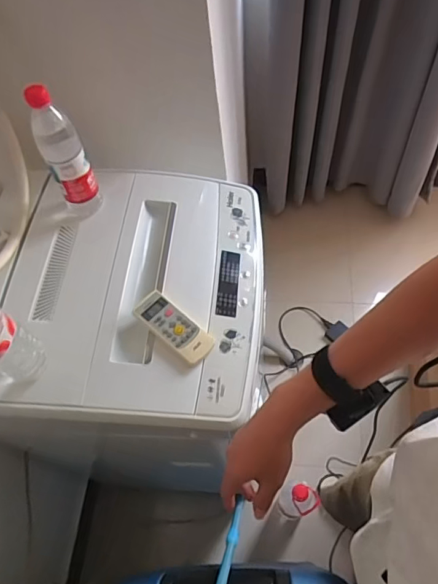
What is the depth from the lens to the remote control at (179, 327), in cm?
69.2
